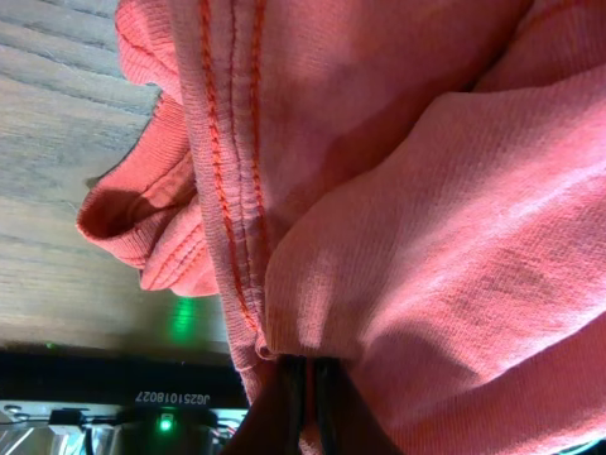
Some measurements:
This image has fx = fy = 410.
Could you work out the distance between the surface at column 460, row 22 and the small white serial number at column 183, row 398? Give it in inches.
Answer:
10.2 inches
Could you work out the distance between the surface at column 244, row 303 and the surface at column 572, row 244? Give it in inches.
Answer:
2.9 inches
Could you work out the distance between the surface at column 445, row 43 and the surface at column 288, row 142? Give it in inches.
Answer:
1.5 inches
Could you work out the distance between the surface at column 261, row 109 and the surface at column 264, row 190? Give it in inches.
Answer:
0.7 inches
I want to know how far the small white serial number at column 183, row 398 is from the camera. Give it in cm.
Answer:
26.2 centimetres
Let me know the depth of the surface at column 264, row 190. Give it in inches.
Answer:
3.5 inches
